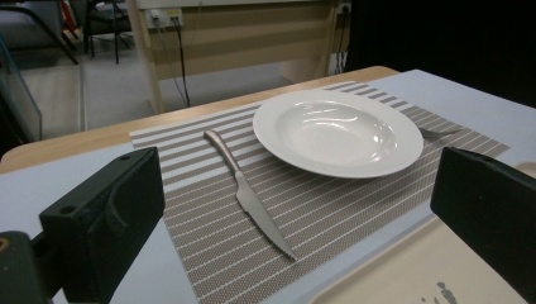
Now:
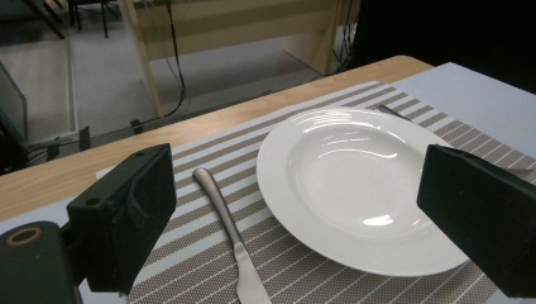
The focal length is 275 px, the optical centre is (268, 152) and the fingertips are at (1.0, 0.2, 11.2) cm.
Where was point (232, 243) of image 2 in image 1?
[233, 172]
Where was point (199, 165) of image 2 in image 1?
[208, 129]
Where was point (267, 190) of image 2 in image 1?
[261, 135]
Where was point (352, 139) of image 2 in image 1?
[326, 112]
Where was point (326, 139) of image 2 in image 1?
[306, 110]
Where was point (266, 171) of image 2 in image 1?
[260, 126]
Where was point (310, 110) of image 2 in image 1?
[293, 93]
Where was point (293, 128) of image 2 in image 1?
[280, 103]
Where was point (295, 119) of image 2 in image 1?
[281, 97]
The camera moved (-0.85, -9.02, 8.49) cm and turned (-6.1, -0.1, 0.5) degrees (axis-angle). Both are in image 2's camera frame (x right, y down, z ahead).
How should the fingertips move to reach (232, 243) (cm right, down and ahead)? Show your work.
Match in image 1: (233, 172)
Lens distortion: small
Corrected for the turn = (233, 172) rotated by (6.1, 0.1, -0.5) degrees = (234, 143)
Disparity in y = 143 - 243 = -100 px
Pixels from centre = 143 - 152 = -9 px
Depth = (focal length · move down - pixels from centre · move ahead) / disparity = (275 · (-9.02) - (-9) · 8.49) / (-100) = (-2480.5 - (-76.41)) / (-100) = -2404.09 / (-100) = 24.0 cm
Right of the camera = (x - centre x) · depth / focal length = (232 - 268) · 24.0 / 275 = -3.1 cm
Down from the camera = (y - centre y) · depth / focal length = (243 - 152) · 24.0 / 275 = 7.9 cm
Offset = (right, down, depth) - fingertips = (-3.1, 7.9, 24.0) - (1.0, 0.2, 11.2) = (-4.1, 7.7, 12.8) cm
Between the fingers? no
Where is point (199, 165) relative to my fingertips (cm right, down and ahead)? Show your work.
Match in image 1: (208, 129)
Lens distortion: small
Corrected for the turn = (208, 129) rotated by (6.1, 0.1, -0.5) degrees = (207, 100)
Disparity in y = 100 - 165 = -65 px
Pixels from centre = 100 - 152 = -52 px
Depth = (focal length · move down - pixels from centre · move ahead) / disparity = (275 · (-9.02) - (-52) · 8.49) / (-65) = (-2480.5 - (-441.48)) / (-65) = -2039.02 / (-65) = 31.4 cm
Right of the camera = (x - centre x) · depth / focal length = (199 - 268) · 31.4 / 275 = -7.9 cm
Down from the camera = (y - centre y) · depth / focal length = (165 - 152) · 31.4 / 275 = 1.5 cm
Offset = (right, down, depth) - fingertips = (-7.9, 1.5, 31.4) - (1.0, 0.2, 11.2) = (-8.9, 1.3, 20.2) cm
Between the fingers? no
